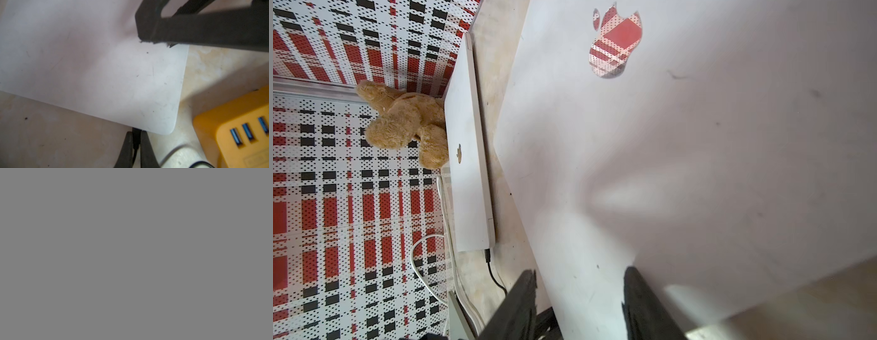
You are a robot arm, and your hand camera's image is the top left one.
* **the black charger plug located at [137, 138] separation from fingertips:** 0.4 cm
